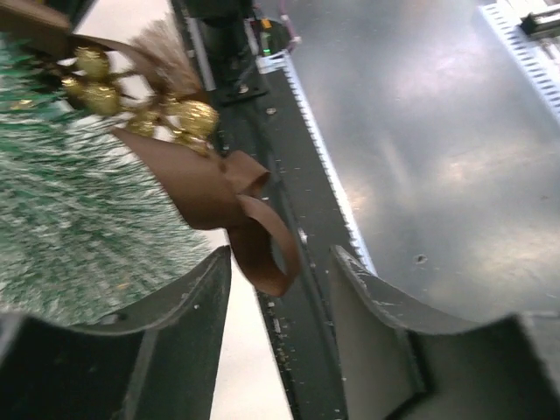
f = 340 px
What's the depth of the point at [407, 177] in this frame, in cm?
about 44.7 centimeters
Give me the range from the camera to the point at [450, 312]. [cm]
about 38.7 centimeters
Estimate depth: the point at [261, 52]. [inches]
about 20.4 inches
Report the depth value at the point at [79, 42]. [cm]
about 15.5 centimeters
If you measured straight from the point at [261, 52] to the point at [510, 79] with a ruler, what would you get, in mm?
about 377 millimeters
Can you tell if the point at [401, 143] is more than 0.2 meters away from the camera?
yep
